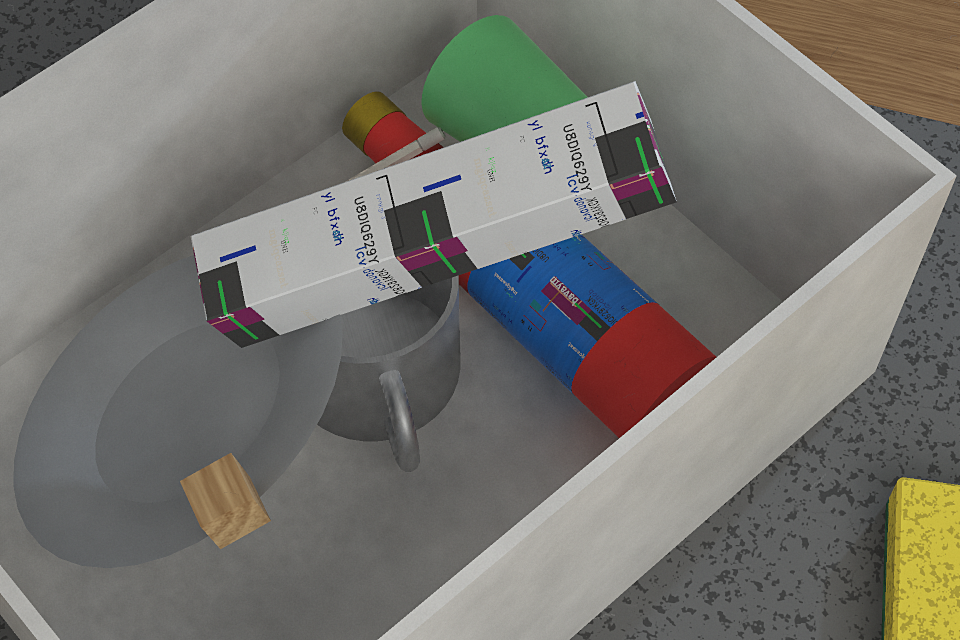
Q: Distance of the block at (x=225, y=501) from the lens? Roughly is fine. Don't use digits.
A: Sixty-seven centimetres.
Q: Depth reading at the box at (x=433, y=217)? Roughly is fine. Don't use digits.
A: Seventy centimetres.
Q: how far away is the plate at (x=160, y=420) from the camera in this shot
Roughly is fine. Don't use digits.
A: Seventy-seven centimetres.
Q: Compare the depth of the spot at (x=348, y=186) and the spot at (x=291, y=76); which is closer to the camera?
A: The spot at (x=348, y=186).
